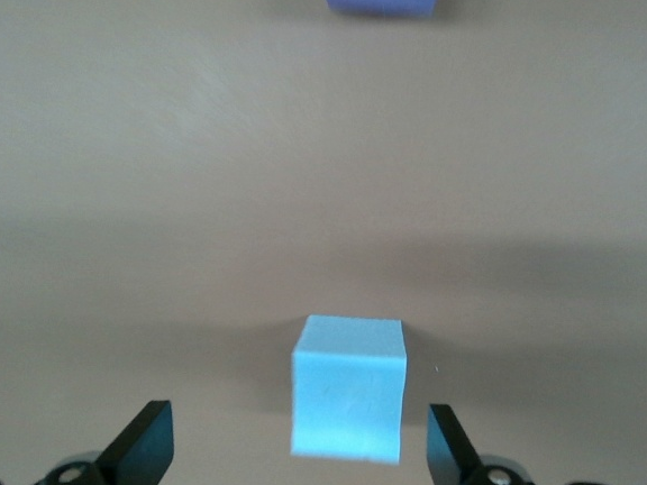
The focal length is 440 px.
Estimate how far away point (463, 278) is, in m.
0.269
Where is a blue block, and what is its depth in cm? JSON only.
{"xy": [348, 386], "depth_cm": 22.0}
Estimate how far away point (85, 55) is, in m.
0.262
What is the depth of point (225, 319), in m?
0.288
